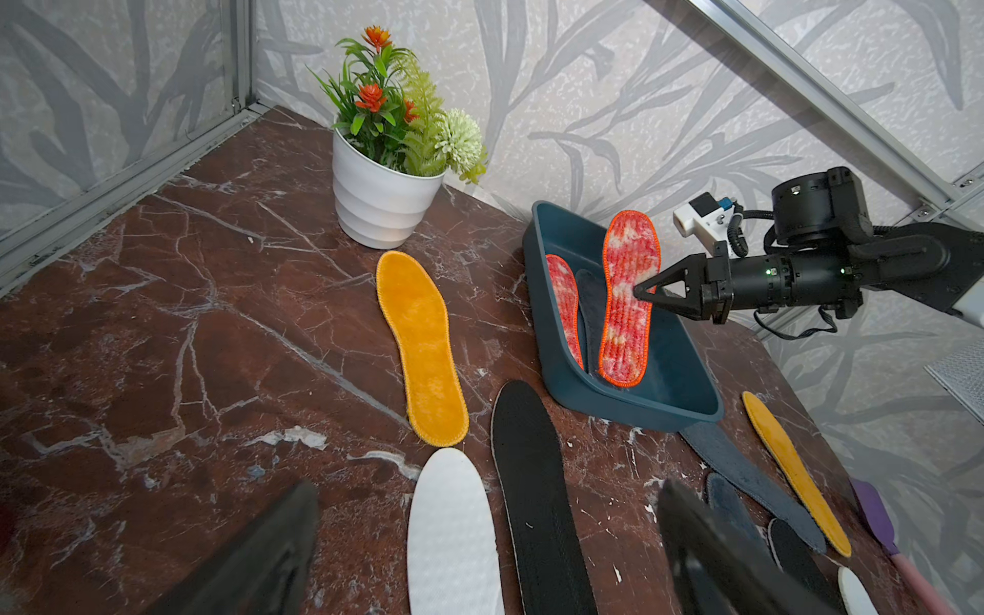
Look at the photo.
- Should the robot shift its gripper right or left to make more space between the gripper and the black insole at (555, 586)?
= left
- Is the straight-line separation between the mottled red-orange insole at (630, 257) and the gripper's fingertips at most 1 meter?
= Yes.
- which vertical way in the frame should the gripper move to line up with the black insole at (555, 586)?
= down
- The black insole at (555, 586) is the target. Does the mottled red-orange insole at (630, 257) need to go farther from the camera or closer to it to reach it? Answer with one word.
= closer
